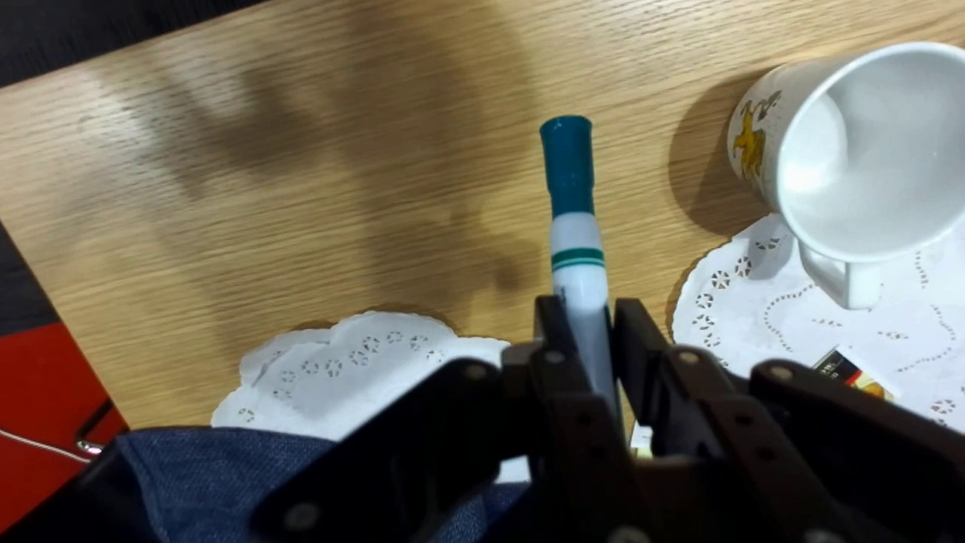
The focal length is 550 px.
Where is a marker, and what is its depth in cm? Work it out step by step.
Position in the image: (578, 257)
Endpoints: (553, 277), (605, 272)
Size in pixels = sqrt((605 - 553)**2 + (277 - 272)**2) = 52 px
Actual size ~ 1.7 cm
Depth = focal length * actual size / size in pixels = 550 * 1.7 / 52 = 18.0 cm
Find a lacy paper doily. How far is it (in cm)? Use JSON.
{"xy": [753, 301], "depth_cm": 35.5}
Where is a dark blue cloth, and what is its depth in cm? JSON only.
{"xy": [226, 483], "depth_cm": 42.0}
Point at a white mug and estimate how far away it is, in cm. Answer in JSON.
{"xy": [852, 165], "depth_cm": 29.9}
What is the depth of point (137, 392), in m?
0.40
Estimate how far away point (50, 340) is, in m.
1.25
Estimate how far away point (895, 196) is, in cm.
26.8
